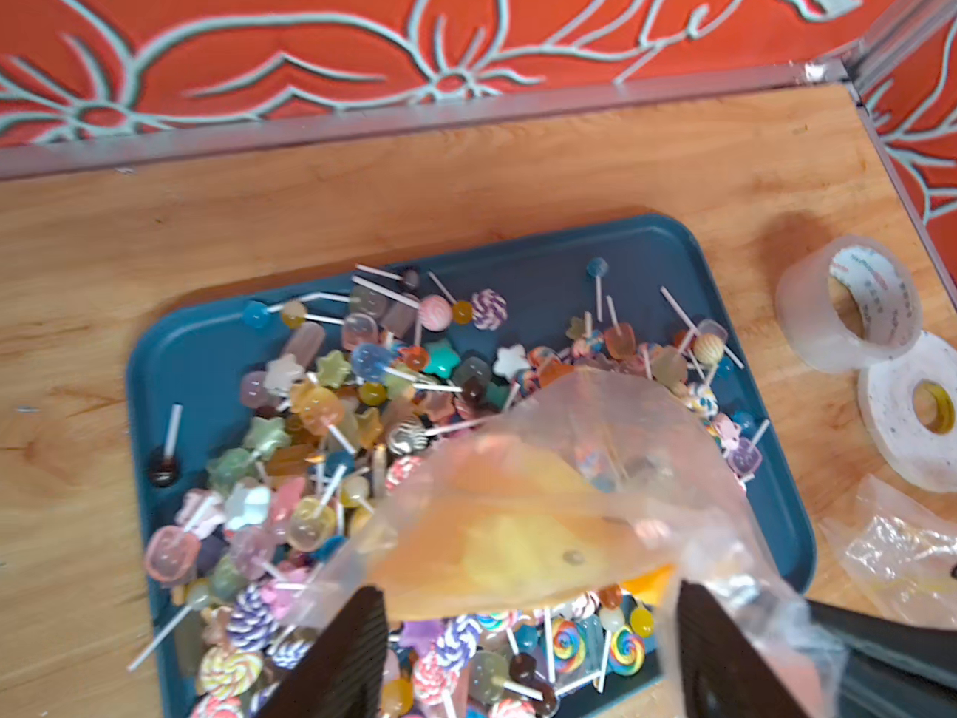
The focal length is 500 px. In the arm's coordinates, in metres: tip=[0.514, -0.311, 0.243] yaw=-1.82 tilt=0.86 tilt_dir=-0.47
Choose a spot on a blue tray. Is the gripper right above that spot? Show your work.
Blue tray: at (574, 260)
Where the gripper would land: (434, 555)
Gap right in the picture ≈ 0.092 m
Gap up in the picture ≈ 0.186 m
Picture right, in the arm's axes = (cos(yaw), sin(yaw)) = (cos(-1.82), sin(-1.82)) = (-0.247, -0.969)
Picture up, in the arm's axes = (-sin(yaw), cos(yaw)) = (0.969, -0.247)
Move = gap right × picture right + gap up × picture up = 0.092 × (-0.247, -0.969) + 0.186 × (0.969, -0.247) = (0.158, -0.135) m
Goal = tip + move = (0.514, -0.311) + (0.158, -0.135) = (0.672, -0.446) m
Length of the move = √(0.158² + (-0.135)²) = 0.208 m
Lined up (within 0.02 m)? 0.208 ≥ 0.02, so no
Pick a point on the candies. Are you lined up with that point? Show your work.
Candies: at (343, 436)
Where the gripper would land: (434, 555)
Gap right in the picture ≈ -0.055 m
Gap up in the picture ≈ 0.059 m
Picture right, in the arm's axes = (cos(yaw), sin(yaw)) = (cos(-1.82), sin(-1.82)) = (-0.247, -0.969)
Picture up, in the arm's axes = (-sin(yaw), cos(yaw)) = (0.969, -0.247)
Move = gap right × picture right + gap up × picture up = -0.055 × (-0.247, -0.969) + 0.059 × (0.969, -0.247) = (0.071, 0.039) m
Goal = tip + move = (0.514, -0.311) + (0.071, 0.039) = (0.585, -0.272) m
Length of the move = √(0.071² + 0.039²) = 0.081 m
Lined up (within 0.02 m)? 0.081 ≥ 0.02, so no
